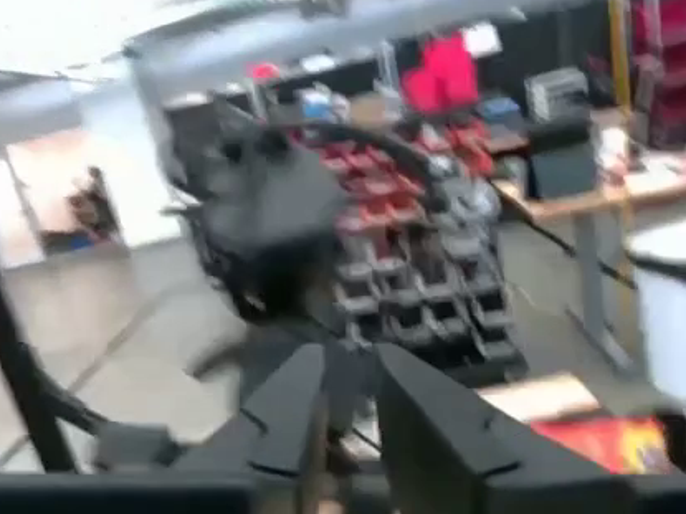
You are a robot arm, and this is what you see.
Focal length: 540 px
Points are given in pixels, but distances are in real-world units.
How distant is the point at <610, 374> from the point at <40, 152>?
Around 494 cm, point to point.
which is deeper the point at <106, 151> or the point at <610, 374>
It would be the point at <106, 151>.
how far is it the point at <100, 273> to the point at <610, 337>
439 cm
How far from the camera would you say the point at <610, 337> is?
I'd estimate 258 cm.
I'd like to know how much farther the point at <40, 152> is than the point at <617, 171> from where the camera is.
256 cm farther.
